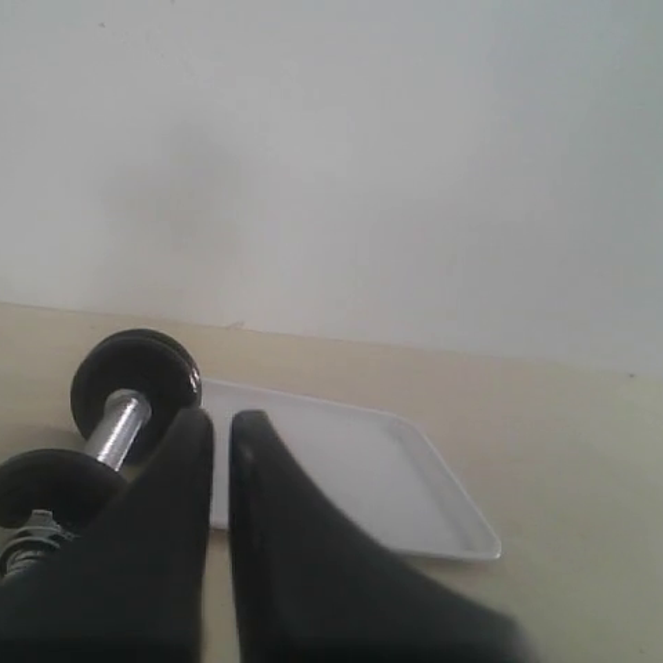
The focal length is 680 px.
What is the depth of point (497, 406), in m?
0.793
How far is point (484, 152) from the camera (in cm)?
77.8
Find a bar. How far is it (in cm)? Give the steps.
Location: (116, 427)
Edges: (102, 417), (136, 437)
Span in pixels = √((136 - 102)² + (437 - 417)²) = 39 px
Actual span ≈ 2.6 cm
Distance from the camera = focal length · actual span / span in pixels = 680 · 2.6 / 39 = 45.3 cm
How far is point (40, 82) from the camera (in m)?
0.603
